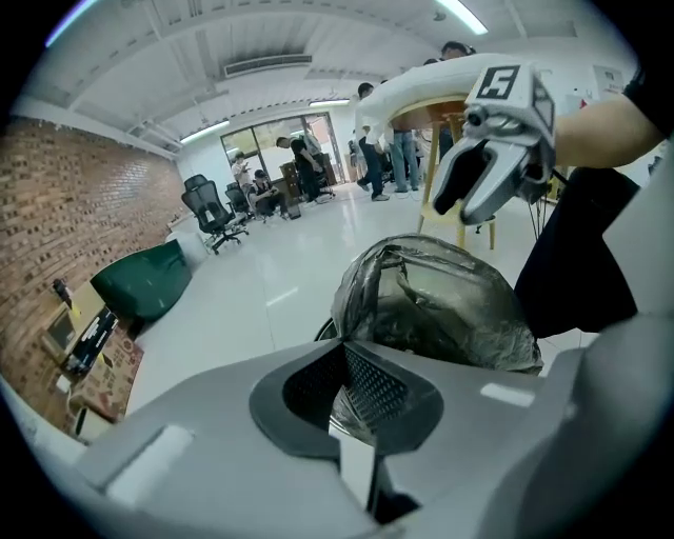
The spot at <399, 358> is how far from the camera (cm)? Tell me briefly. 6.4 cm.
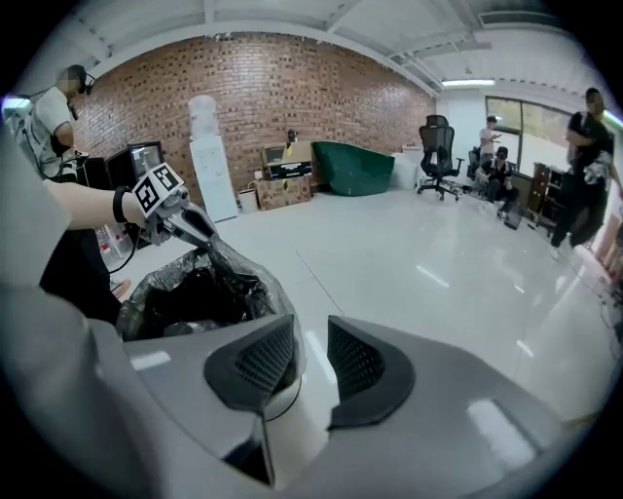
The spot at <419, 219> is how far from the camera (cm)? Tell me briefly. 108.2 cm.
